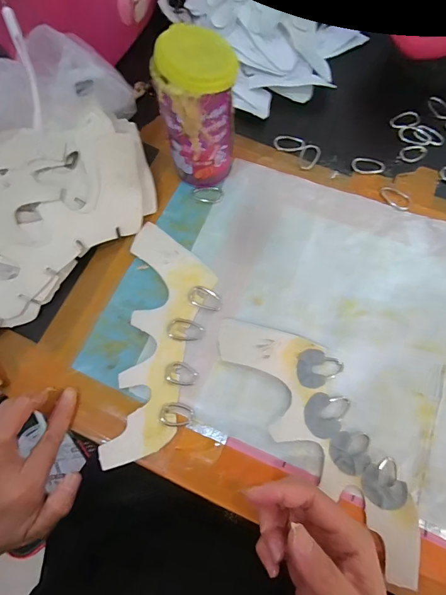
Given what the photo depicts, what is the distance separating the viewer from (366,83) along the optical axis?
0.43 m

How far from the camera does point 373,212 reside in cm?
36.8

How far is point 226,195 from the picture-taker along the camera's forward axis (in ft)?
1.26

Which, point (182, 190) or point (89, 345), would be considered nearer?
point (89, 345)

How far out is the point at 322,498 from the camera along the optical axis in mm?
238

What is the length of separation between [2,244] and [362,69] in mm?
458

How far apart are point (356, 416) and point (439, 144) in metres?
0.32

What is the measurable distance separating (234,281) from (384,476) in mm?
209

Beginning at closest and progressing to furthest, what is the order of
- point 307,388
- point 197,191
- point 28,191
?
point 307,388
point 28,191
point 197,191

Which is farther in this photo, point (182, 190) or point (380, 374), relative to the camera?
point (182, 190)

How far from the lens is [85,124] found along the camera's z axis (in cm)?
34.7

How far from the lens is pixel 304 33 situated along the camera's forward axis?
428 millimetres

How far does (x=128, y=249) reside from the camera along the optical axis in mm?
366

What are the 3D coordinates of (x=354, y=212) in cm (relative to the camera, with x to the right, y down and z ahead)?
(13.6, -8.8, 36.8)

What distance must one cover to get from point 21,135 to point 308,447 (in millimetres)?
394

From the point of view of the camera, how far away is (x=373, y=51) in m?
0.44

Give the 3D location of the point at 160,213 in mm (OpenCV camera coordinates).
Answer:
(-67, -90, 381)

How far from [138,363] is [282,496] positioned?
165 millimetres

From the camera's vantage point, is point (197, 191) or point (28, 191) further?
point (197, 191)

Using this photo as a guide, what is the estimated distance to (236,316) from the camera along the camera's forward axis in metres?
0.34

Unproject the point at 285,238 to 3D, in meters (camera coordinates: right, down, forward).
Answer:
(0.063, -0.060, 0.360)

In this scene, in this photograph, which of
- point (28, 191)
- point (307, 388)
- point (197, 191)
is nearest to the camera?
point (307, 388)

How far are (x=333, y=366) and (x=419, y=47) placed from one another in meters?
0.34
